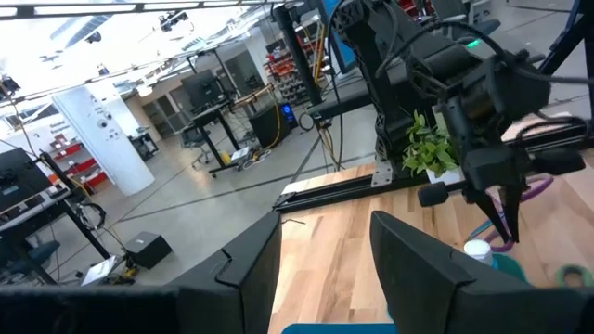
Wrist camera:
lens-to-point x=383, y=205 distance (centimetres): 68.1
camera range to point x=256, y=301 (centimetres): 6.9
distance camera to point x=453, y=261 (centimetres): 6.8
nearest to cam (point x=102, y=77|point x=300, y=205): point x=300, y=205
